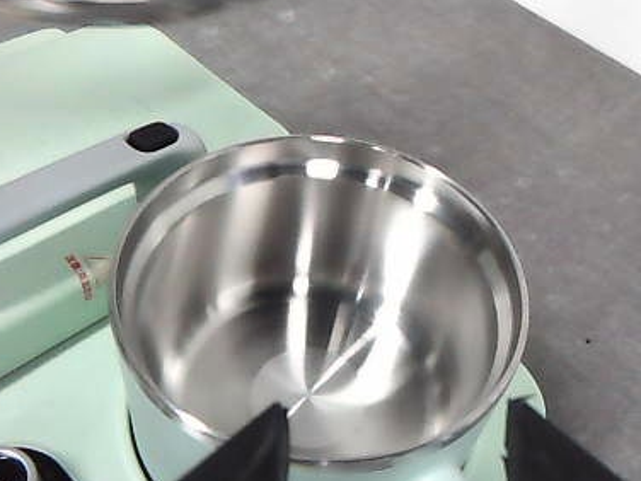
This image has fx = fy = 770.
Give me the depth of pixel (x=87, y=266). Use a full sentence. From where the picture was taken, pixel (x=87, y=266) is about 34.9 centimeters away.
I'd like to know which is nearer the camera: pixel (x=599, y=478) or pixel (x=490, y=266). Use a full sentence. Between pixel (x=599, y=478) and pixel (x=490, y=266), the one that comes first in depth is pixel (x=599, y=478).
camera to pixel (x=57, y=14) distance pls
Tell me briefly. The camera sees pixel (x=57, y=14) at a depth of 34.2 centimeters.
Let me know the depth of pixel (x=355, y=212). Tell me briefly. The photo places pixel (x=355, y=212) at a depth of 35.1 centimeters.
